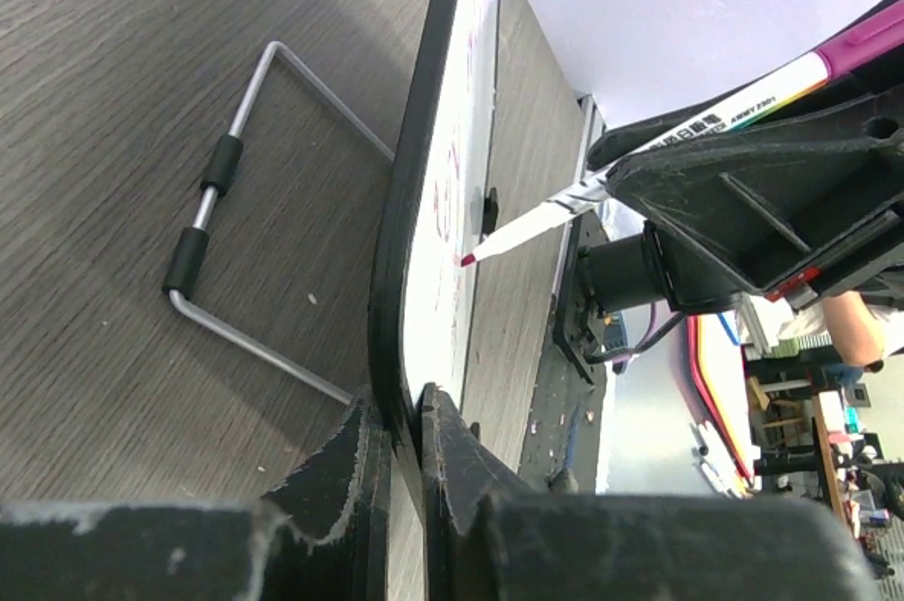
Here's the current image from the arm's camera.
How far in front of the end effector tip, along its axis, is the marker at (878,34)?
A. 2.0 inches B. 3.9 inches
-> B
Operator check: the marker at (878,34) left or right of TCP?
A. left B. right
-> B
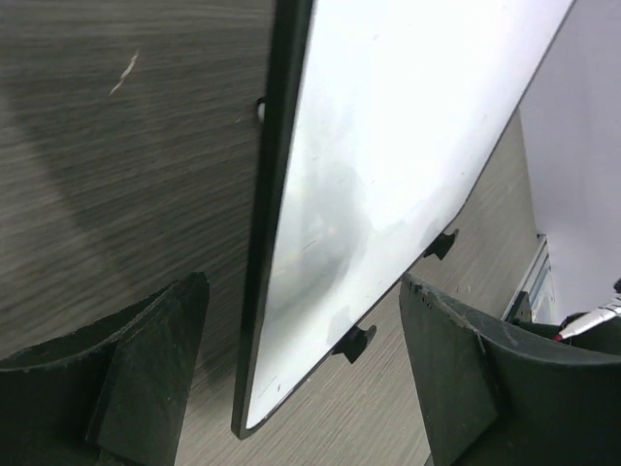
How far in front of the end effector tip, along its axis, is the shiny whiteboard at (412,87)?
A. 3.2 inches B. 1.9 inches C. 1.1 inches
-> C
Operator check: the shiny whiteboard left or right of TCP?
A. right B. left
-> A
